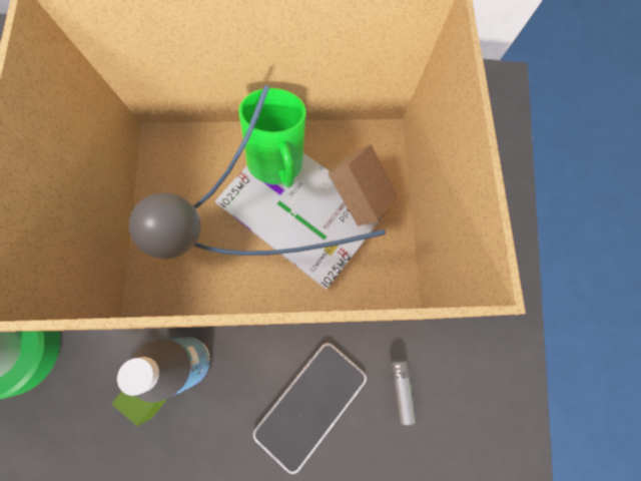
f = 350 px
(1) At what distance from the camera does the ball at pixel <164, 225> appear? Measure in meters. A rough figure will do. Just the number.
Solution: 0.36
(2) Measure the book at pixel <297, 218> to the box at pixel <364, 185>, straight line. Measure in meters. A rough figure will do. Just the number.
Solution: 0.10
(3) In this picture, how far from the camera is the book at pixel <297, 218>? Measure in meters. A rough figure will do. Just the number.
Solution: 0.47
(4) If I'm looking through this camera, how far away is the spot at <321, 117>? Measure in meters. A rough figure will do. Just the number.
Solution: 0.51
(5) Of the spot at <306, 457> and the spot at <35, 210>, which has the smaller depth?
Solution: spot at <35, 210>
(6) What is the distance between the camera and the box at pixel <364, 185>? Measure in meters. A rough figure will do. Just the number.
Solution: 0.42
